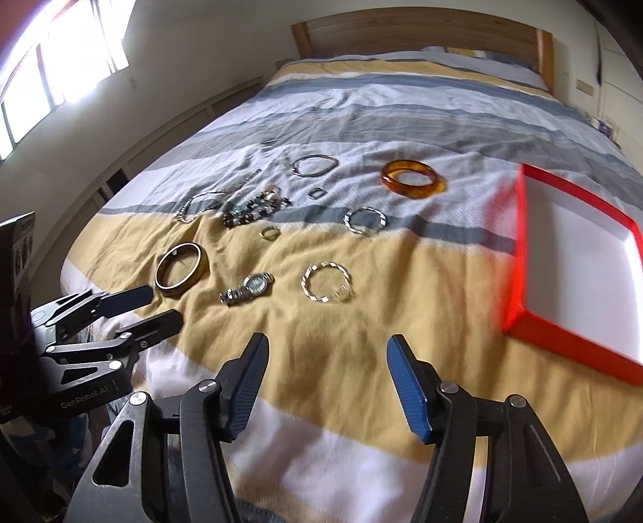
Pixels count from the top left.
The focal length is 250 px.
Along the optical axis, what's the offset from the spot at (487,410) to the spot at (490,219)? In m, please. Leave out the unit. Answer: 0.146
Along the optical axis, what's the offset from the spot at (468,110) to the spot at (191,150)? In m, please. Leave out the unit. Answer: 0.159
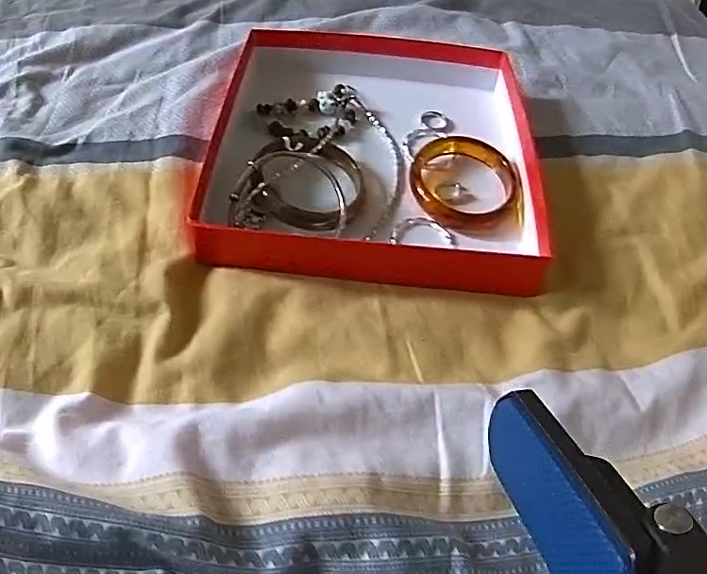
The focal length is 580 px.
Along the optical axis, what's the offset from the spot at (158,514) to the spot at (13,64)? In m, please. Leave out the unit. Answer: 0.211
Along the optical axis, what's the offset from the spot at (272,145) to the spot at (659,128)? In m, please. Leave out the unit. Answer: 0.069
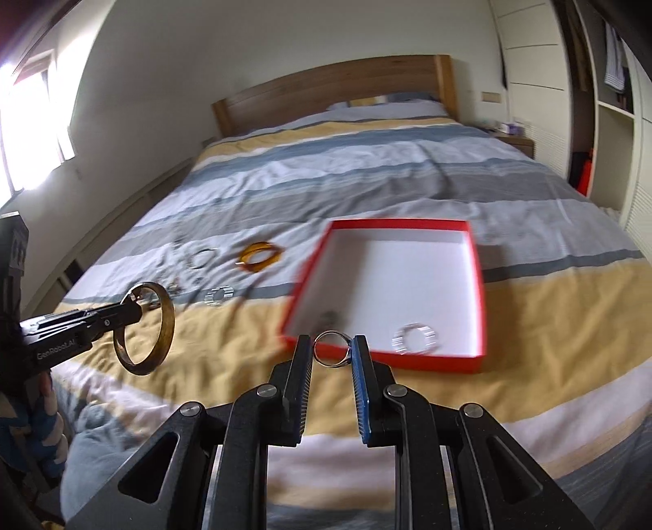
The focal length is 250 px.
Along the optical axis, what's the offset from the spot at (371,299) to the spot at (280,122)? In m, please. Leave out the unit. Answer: 1.312
